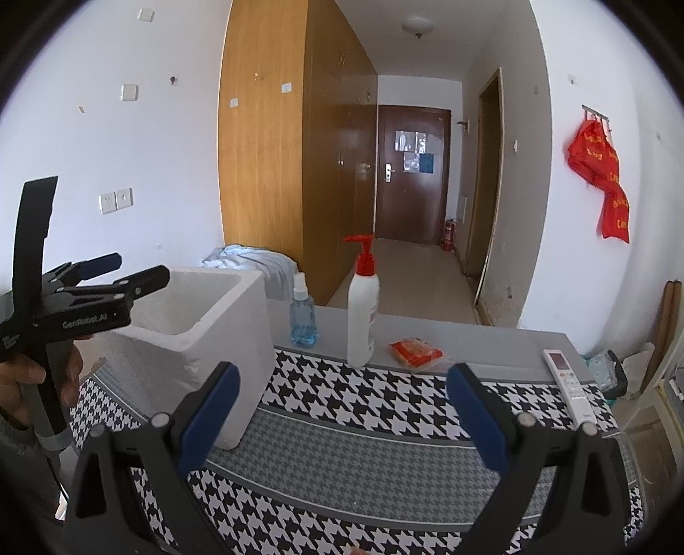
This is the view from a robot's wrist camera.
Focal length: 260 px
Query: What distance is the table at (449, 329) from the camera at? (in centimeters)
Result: Approximately 48.3 centimeters.
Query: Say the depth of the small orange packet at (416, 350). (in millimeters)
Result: Maybe 395 millimeters.
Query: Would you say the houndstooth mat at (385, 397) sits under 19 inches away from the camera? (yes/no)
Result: yes
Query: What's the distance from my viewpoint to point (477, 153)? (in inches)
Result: Looks like 85.5 inches.
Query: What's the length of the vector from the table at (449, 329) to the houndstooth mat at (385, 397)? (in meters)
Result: Close to 0.221 meters.
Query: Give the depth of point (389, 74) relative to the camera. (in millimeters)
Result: Roughly 2711 millimeters.
